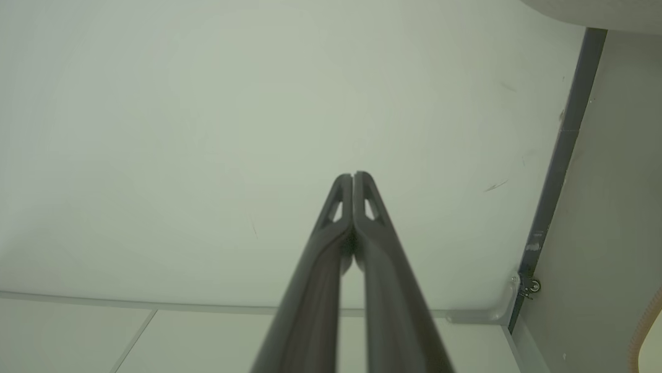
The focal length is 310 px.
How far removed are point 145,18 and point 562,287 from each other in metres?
1.27

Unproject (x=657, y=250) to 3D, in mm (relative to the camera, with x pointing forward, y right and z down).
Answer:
(534, 628, 122)

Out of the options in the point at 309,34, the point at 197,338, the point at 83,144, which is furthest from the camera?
the point at 197,338

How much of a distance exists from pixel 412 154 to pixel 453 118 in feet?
0.45

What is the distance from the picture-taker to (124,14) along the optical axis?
68.9 cm

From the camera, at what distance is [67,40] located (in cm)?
72.3

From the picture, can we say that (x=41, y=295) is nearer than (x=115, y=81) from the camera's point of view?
No

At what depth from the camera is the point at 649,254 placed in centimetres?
55.2

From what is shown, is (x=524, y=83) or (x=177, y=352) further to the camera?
(x=177, y=352)

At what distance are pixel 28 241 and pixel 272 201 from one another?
94.8cm

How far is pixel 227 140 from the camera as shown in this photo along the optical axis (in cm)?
83.3

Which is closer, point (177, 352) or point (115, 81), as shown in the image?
point (115, 81)

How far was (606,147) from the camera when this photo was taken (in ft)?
2.17

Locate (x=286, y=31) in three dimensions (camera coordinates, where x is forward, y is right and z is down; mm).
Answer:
(695, -102, -350)

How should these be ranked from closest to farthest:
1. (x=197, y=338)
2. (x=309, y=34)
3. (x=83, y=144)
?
(x=309, y=34)
(x=83, y=144)
(x=197, y=338)

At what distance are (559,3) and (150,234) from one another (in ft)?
3.82

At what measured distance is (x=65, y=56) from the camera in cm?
74.3

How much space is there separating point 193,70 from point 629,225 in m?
1.04

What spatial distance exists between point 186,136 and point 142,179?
219 mm

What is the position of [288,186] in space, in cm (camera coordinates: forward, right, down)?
(89.2, -12.5, -0.2)

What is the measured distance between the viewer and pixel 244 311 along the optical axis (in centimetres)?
113.5

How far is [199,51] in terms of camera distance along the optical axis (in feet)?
2.37

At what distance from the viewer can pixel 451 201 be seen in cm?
88.3
